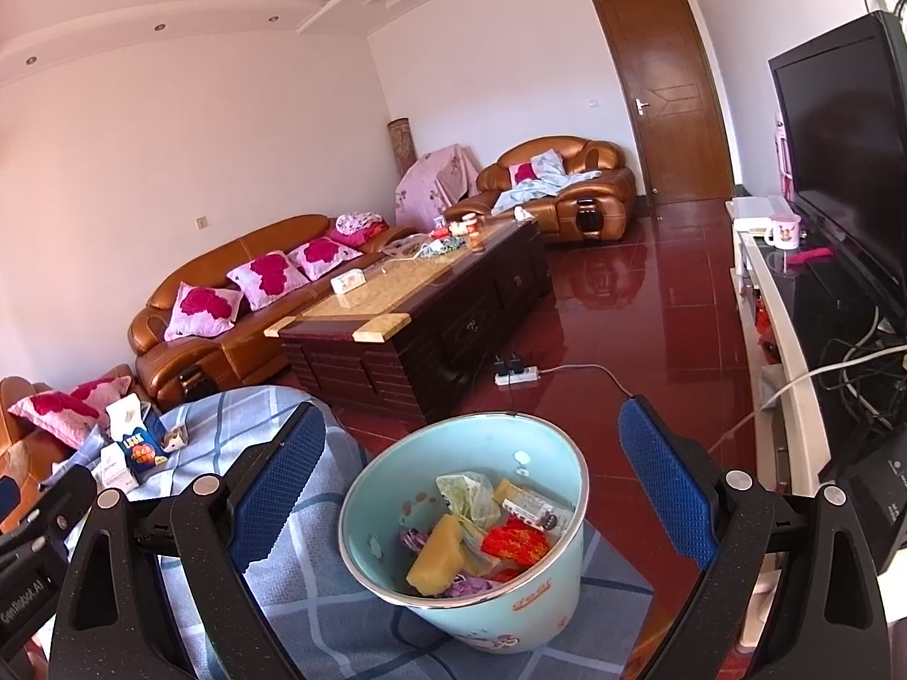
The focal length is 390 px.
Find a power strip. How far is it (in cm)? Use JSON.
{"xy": [531, 373], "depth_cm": 144.8}
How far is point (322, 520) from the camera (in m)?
0.284
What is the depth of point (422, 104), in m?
4.103
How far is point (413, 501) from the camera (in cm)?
38.7
